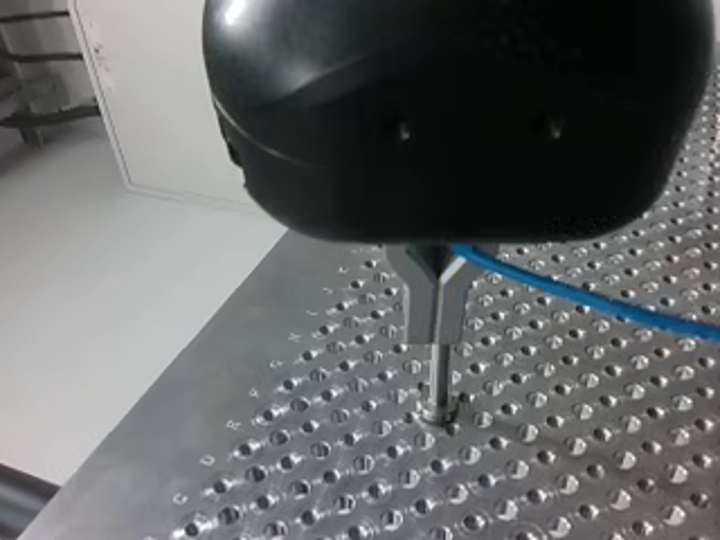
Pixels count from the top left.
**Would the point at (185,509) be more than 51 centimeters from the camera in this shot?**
No.

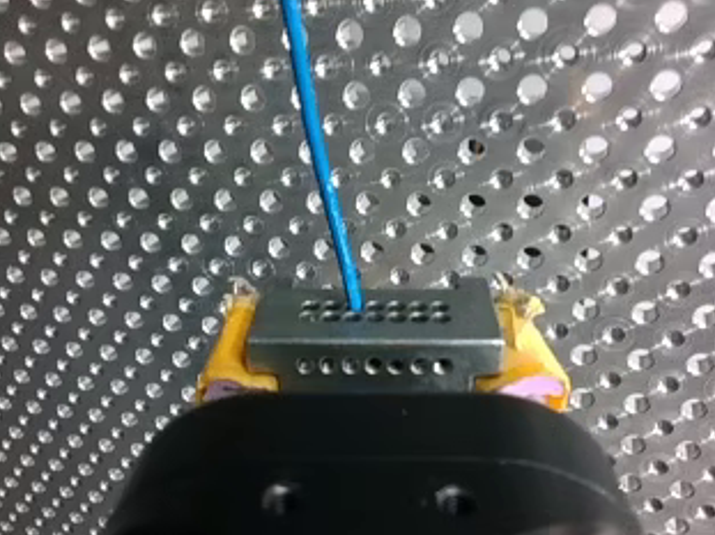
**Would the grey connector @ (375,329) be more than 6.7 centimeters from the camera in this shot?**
Yes.

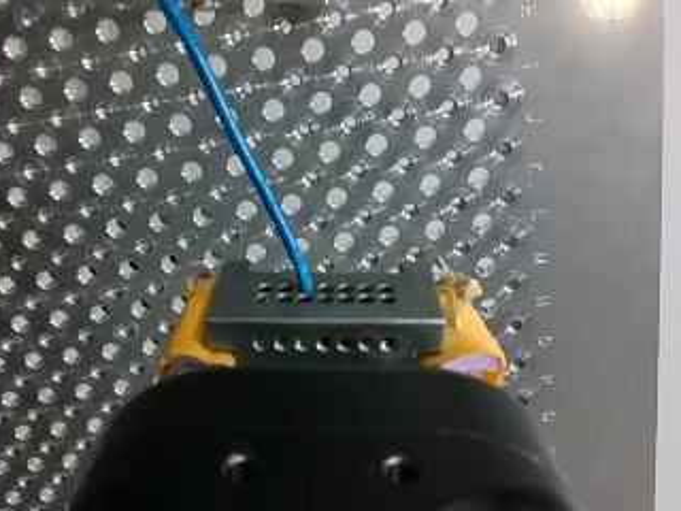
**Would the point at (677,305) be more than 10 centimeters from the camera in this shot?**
Yes.

